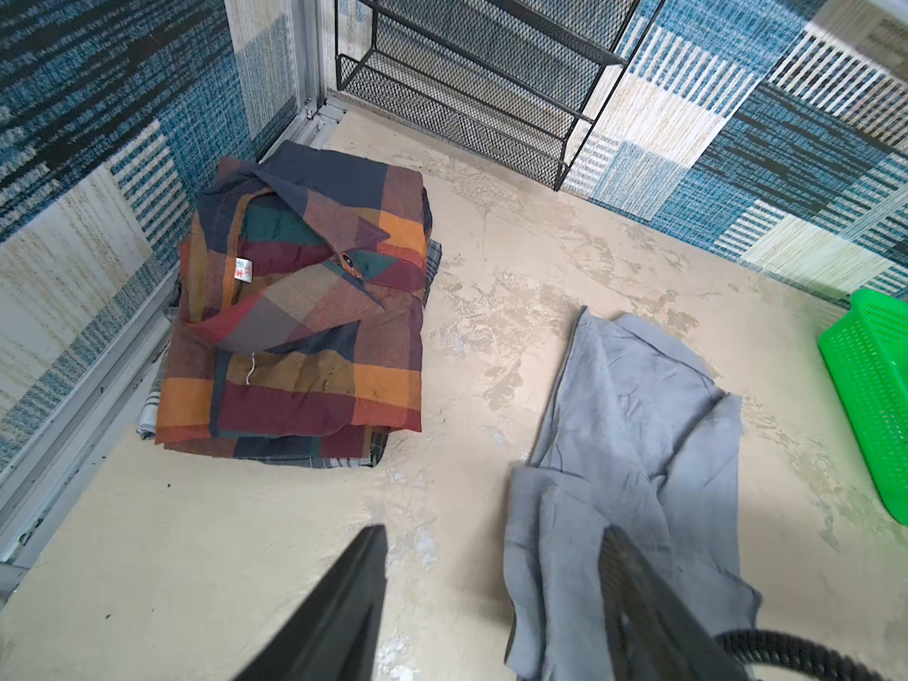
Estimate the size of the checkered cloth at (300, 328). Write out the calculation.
Actual size ≈ 29.0 cm
Opposite edges: (283, 462), (323, 151)
Size in pixels = √((323 - 283)² + (462 - 151)²) = 314 px
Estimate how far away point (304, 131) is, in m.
0.590
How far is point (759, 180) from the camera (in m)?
0.654
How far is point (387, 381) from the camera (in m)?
0.341
